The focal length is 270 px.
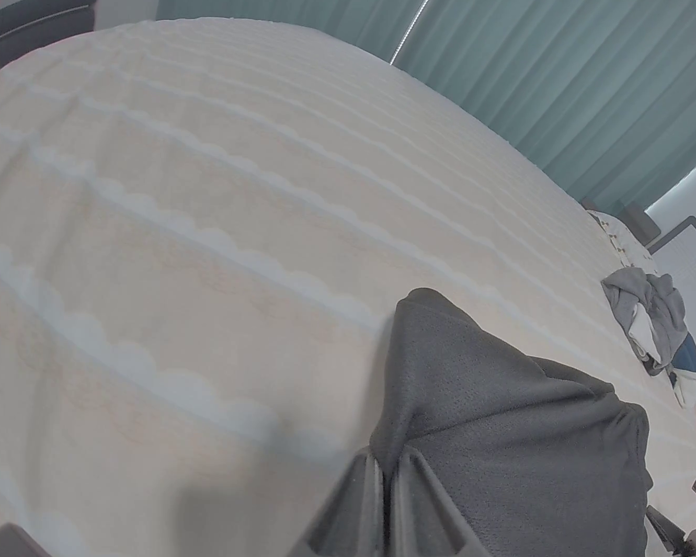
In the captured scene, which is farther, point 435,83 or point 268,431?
point 435,83

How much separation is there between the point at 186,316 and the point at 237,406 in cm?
4.8

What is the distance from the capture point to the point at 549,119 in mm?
1074

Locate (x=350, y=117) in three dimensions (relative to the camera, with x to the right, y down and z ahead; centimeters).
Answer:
(-0.1, -21.3, 33.7)

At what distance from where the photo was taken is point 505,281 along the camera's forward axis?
243mm

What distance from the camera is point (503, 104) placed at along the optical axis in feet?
3.692

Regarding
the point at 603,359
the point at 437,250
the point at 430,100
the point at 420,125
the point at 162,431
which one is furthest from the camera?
the point at 430,100

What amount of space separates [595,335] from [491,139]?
749 millimetres

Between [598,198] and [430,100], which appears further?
[598,198]

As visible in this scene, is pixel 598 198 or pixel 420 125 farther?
pixel 598 198

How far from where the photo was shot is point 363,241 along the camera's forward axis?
0.195 meters

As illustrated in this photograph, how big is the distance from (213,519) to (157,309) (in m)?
0.092

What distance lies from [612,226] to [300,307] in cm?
146.6

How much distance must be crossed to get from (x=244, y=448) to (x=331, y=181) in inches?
7.89

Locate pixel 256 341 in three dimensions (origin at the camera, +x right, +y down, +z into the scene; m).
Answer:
(-0.044, 0.029, 0.124)

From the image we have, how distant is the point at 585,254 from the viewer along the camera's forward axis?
19.21 inches

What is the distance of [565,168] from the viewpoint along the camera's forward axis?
1.204 meters

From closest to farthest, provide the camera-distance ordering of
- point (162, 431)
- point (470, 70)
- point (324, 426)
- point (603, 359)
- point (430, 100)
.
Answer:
1. point (162, 431)
2. point (324, 426)
3. point (603, 359)
4. point (430, 100)
5. point (470, 70)

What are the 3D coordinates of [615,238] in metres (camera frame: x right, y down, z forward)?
(1.146, -0.214, 0.847)

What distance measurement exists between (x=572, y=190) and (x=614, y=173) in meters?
0.287

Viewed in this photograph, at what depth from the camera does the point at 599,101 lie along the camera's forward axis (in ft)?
2.925

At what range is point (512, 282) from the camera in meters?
0.249

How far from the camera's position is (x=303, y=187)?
207 mm
